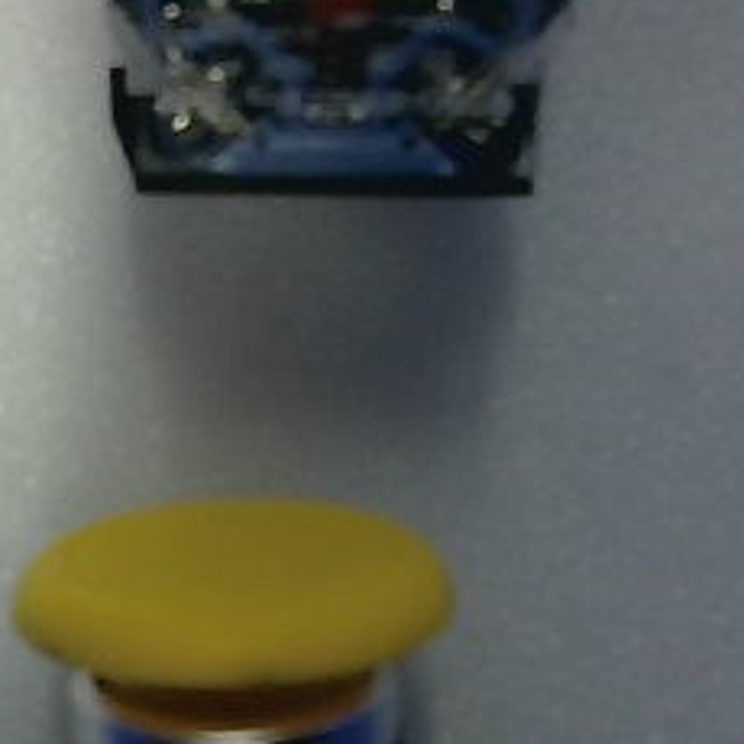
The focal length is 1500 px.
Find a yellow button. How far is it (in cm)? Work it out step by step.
Position in the image: (224, 593)
Endpoints: (17, 593), (451, 593)
Apparent size = 451 − 17 = 434 px
True size ≈ 4.0 cm
Distance = focal length × true size / apparent size = 1500 × 4.0 / 434 = 13.8 cm
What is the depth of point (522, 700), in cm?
15.6
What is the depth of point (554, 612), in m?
0.155
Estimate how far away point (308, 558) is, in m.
0.138
